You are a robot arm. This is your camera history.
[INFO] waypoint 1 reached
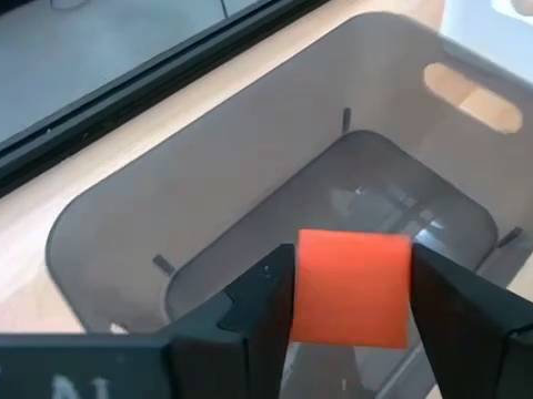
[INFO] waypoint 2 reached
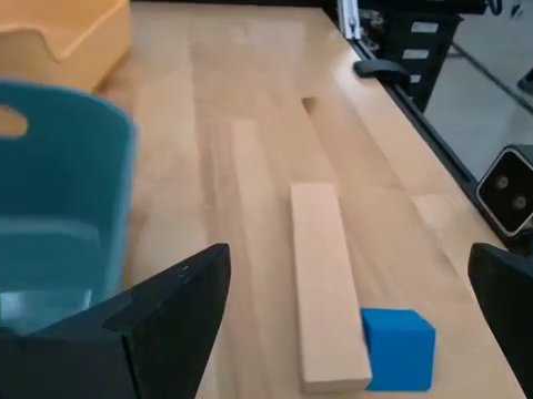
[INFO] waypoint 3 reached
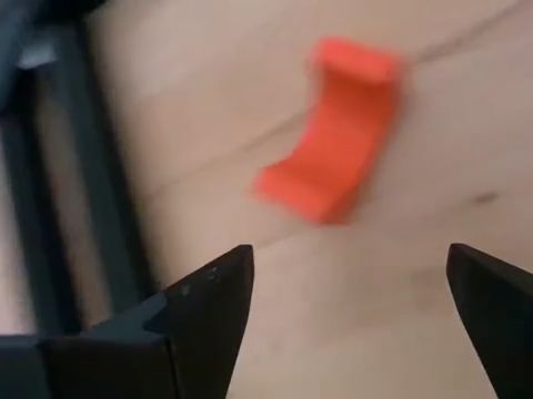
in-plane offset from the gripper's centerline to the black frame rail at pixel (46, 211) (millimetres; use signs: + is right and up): (-125, 0)
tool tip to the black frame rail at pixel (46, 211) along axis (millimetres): 45
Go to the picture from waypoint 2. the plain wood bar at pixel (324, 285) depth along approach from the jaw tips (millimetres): 59
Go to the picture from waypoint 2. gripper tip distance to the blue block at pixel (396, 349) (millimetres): 74
